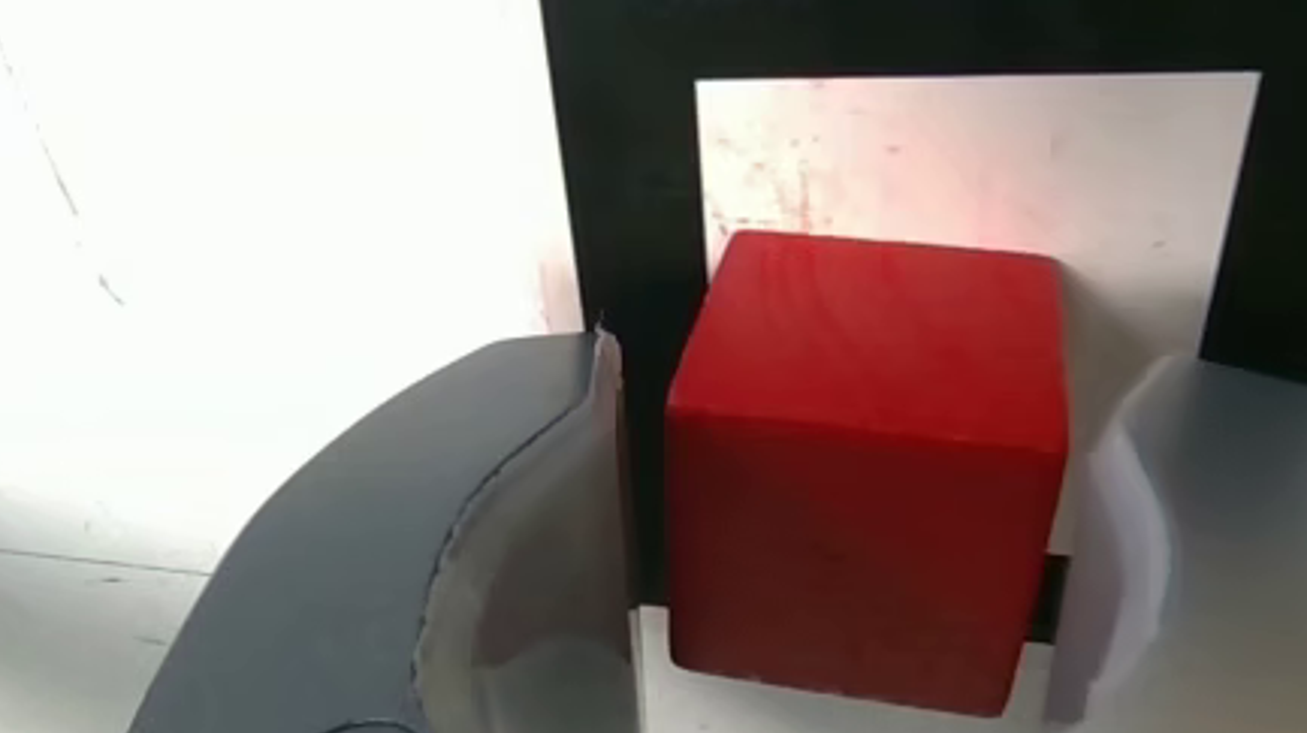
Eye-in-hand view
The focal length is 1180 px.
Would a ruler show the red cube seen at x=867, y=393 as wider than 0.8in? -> Yes.
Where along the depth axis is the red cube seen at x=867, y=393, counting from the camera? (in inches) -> The z-distance from the camera to the red cube seen at x=867, y=393 is 5in.
